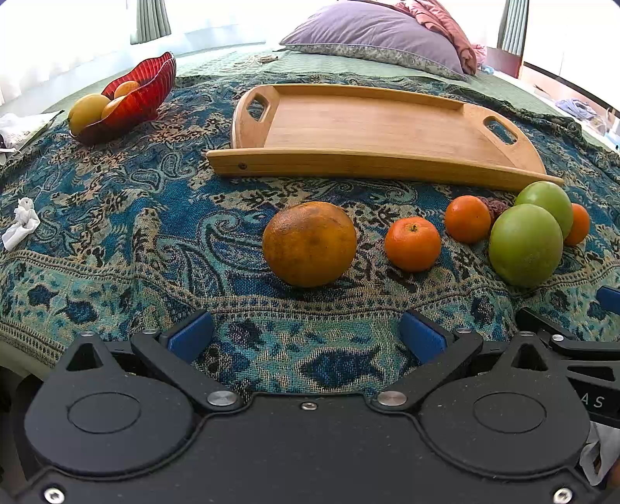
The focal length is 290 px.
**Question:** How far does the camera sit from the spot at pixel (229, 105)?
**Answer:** 38.9 cm.

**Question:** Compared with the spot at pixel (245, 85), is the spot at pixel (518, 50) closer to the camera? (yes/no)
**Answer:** No.

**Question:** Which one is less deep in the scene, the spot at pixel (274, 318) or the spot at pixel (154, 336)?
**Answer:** The spot at pixel (154, 336).

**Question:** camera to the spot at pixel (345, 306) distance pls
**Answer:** 15.2 cm.

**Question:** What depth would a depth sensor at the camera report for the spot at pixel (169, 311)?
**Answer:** 13.6 cm.

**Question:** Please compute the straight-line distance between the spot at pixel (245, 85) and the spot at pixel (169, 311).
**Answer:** 50.4 cm.

